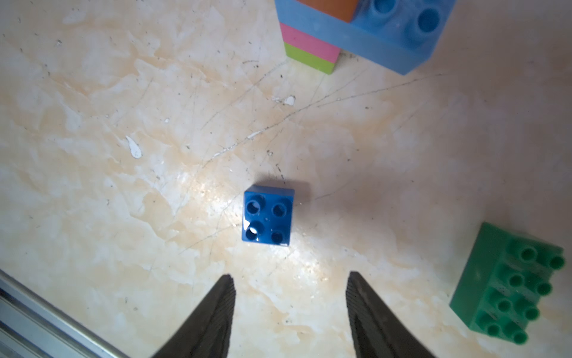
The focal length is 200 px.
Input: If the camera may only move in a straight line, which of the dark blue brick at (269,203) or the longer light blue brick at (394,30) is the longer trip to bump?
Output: the dark blue brick
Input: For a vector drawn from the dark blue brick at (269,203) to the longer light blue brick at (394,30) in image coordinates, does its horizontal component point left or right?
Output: right
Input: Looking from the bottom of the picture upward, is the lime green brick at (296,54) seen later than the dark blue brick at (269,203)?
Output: yes
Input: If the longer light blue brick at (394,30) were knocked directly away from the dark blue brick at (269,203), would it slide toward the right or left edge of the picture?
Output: right
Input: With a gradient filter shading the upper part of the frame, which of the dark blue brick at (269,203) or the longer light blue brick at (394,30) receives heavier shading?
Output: the longer light blue brick
